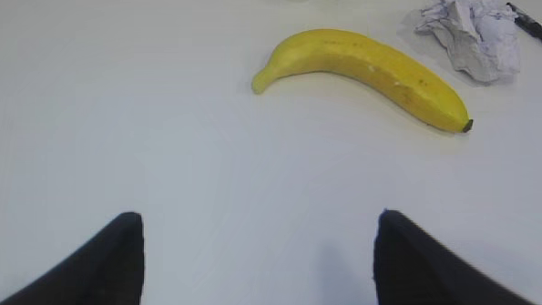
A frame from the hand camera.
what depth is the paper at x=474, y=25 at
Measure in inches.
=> 17.2 inches
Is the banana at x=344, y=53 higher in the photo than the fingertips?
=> Yep
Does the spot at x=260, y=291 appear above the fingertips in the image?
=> Nope
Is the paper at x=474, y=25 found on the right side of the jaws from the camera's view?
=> Yep
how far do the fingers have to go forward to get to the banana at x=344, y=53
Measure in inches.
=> 12.4 inches
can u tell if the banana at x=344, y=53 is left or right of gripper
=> Right
